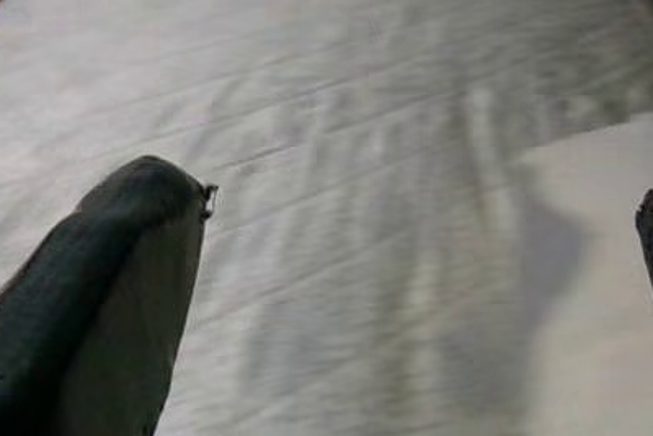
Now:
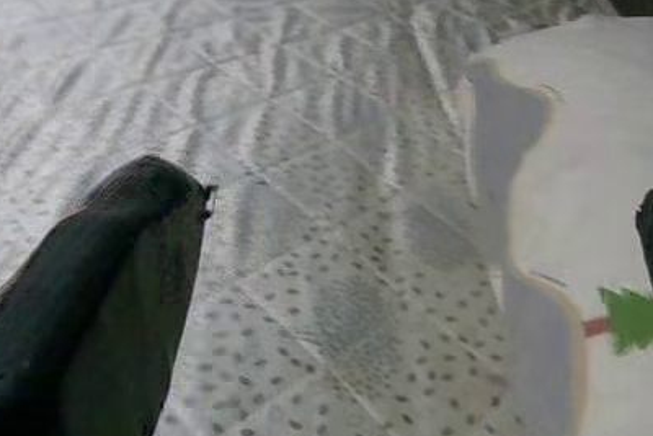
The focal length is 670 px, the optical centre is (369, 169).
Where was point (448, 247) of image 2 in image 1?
[475, 387]
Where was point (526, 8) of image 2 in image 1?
[596, 82]
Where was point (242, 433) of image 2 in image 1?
out of view
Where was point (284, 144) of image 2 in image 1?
[312, 254]
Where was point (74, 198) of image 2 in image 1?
hidden
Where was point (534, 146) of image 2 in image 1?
[564, 293]
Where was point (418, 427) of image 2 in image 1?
out of view
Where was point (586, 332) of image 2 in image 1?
out of view
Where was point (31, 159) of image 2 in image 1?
hidden
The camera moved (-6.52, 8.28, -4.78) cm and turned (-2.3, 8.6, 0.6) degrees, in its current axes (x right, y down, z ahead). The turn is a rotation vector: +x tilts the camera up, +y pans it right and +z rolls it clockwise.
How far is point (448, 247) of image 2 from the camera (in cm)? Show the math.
Same point in image 1: (475, 387)
Lens distortion: small
Without the rotation = (475, 387) rotated by (2.3, -8.6, -0.6) degrees = (375, 355)
Parallax in y = 355 - 247 = 108 px
Pixels from centre = 355 - 169 = 186 px
Depth = (focal length · move down - pixels from centre · move ahead) / parallax = (670 · 8.28 - 186 · (-4.78)) / 108 = (5547.6 - (-889.08)) / 108 = 6436.68 / 108 = 59.6 cm
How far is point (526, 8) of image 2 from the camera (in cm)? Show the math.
Same point in image 1: (596, 82)
Lens distortion: small
Without the rotation = (596, 82) rotated by (2.3, -8.6, -0.6) degrees = (489, 57)
Parallax in y = 57 - 8 = 49 px
Pixels from centre = 57 - 169 = -112 px
Depth = (focal length · move down - pixels from centre · move ahead) / parallax = (670 · 8.28 - (-112) · (-4.78)) / 49 = (5547.6 - 535.36) / 49 = 5012.24 / 49 = 102.3 cm
